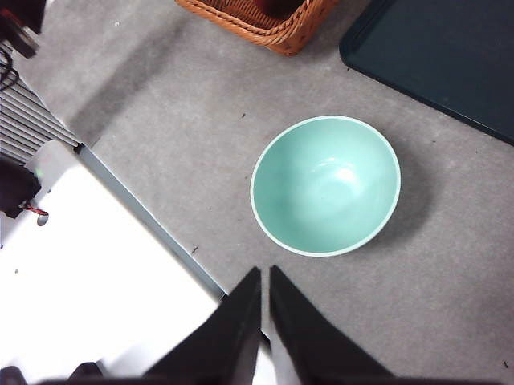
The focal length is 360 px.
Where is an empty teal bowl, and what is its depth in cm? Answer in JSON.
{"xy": [326, 184], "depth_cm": 34.3}
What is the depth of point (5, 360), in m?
0.41
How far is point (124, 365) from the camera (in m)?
0.35
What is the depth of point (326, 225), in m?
0.33
